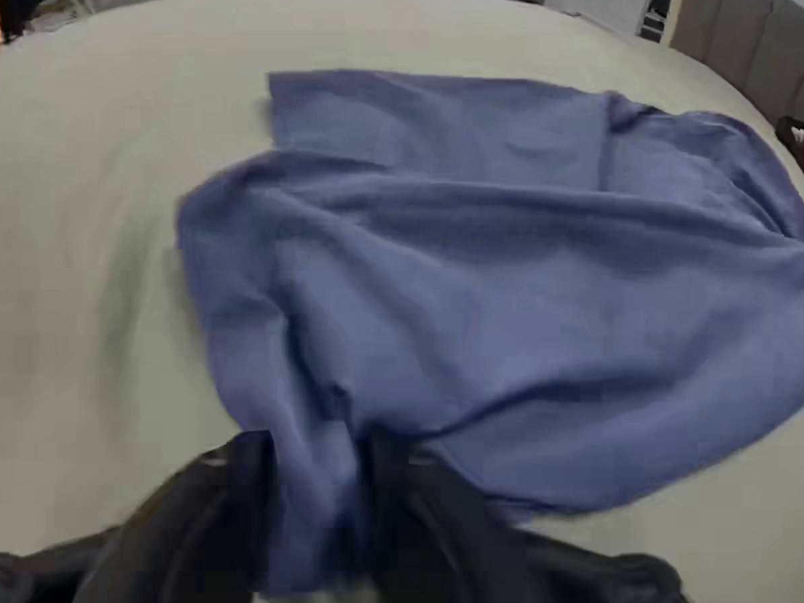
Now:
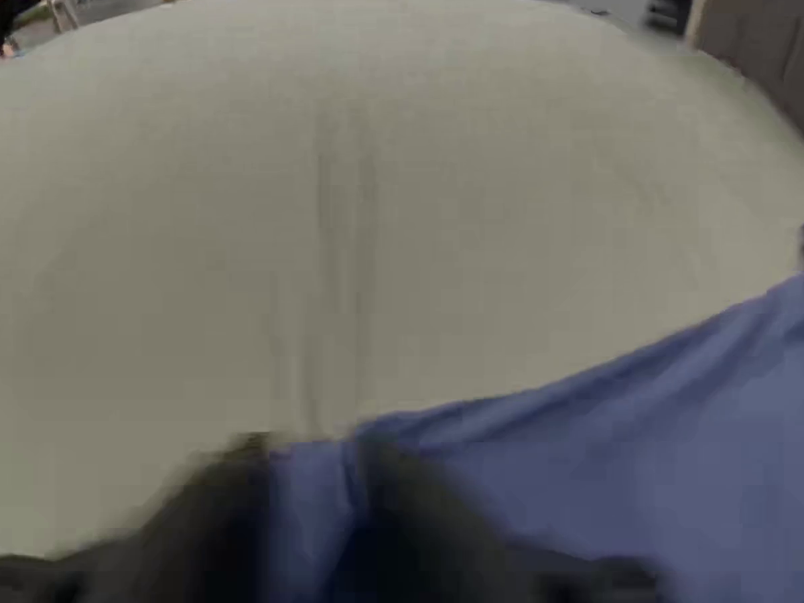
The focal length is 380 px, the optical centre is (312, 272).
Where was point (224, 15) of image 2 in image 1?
[248, 1]
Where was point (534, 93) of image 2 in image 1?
[498, 58]
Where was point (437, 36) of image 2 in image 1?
[425, 21]
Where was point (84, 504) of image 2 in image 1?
[148, 249]
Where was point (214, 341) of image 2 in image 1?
[255, 161]
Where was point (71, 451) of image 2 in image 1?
[142, 222]
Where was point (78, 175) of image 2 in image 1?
[140, 92]
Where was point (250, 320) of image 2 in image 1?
[280, 151]
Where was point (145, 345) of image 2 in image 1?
[204, 165]
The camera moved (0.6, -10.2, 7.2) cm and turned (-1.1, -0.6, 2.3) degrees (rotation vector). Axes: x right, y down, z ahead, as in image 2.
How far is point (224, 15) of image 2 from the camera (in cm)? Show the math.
Same point in image 1: (248, 1)
Lens distortion: too large to triangulate
Depth by eye ≈ 50.9 cm
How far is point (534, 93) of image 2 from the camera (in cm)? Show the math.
Same point in image 1: (498, 58)
Lens distortion: too large to triangulate
Depth by eye ≈ 29.2 cm
